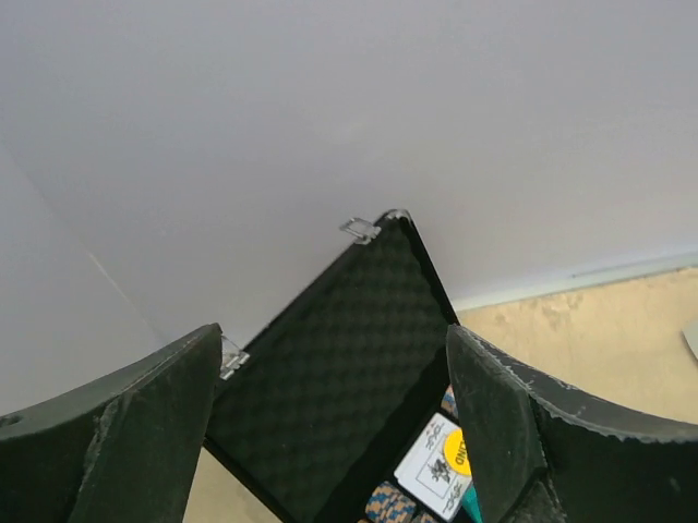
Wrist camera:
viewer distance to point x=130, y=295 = 58.0 cm
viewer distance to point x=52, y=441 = 6.4 cm
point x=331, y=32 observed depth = 38.1 cm
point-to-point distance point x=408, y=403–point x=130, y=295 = 39.9 cm
